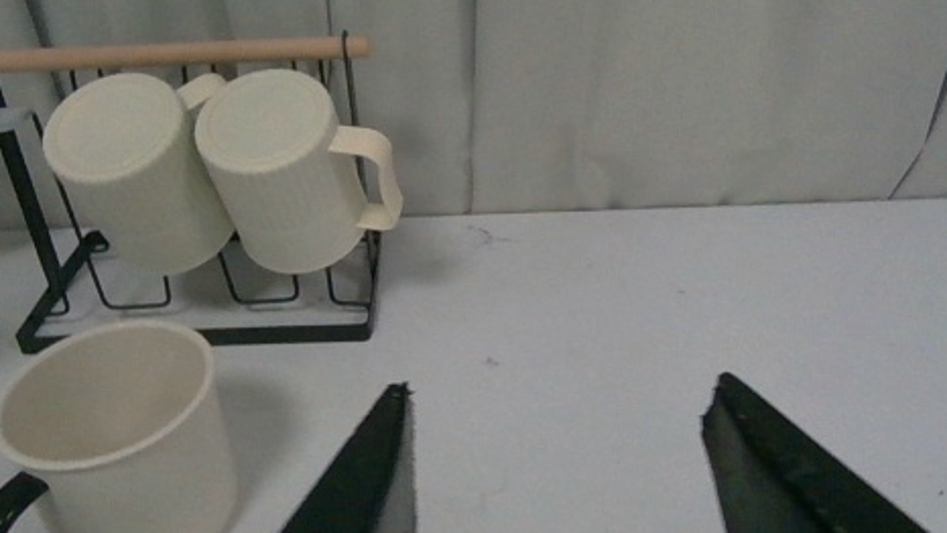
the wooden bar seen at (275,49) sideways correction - Left: 11.8 centimeters
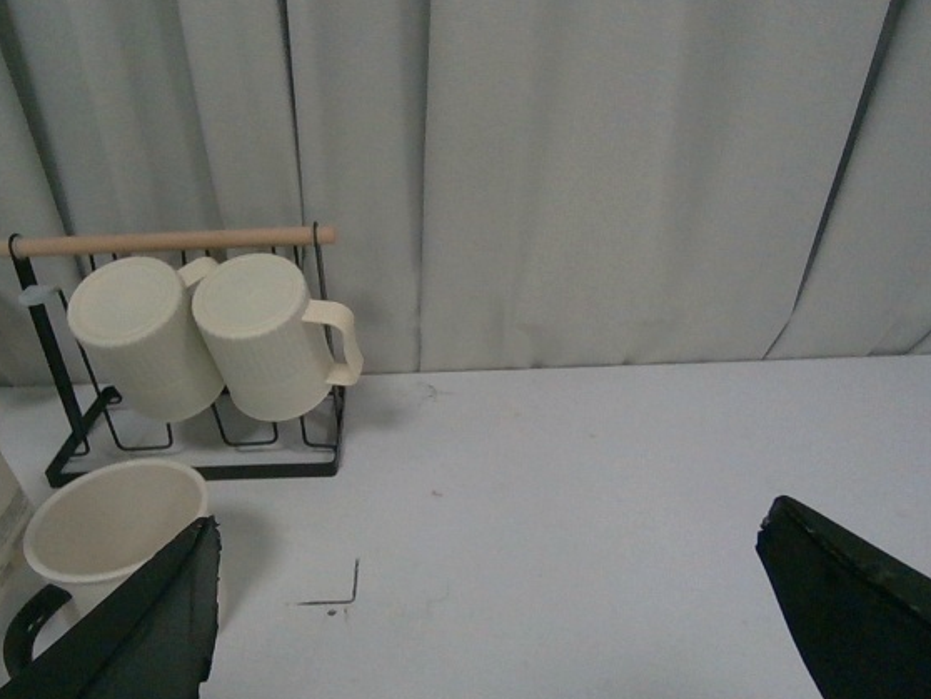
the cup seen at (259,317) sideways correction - Left: 10.2 centimeters
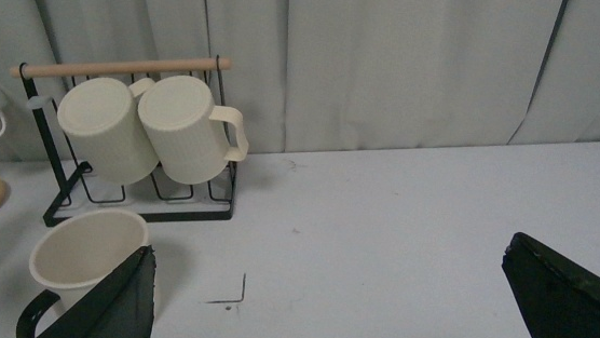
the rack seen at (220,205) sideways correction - Left: 8.0 centimeters
